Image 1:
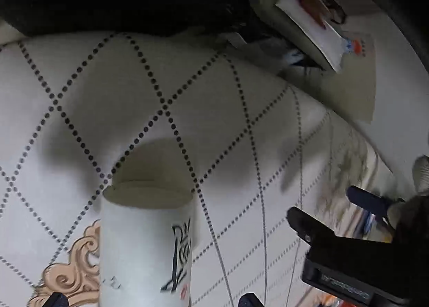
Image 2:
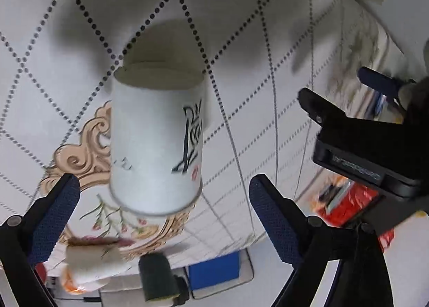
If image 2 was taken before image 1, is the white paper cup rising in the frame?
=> no
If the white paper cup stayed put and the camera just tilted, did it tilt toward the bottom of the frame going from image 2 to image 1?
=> no
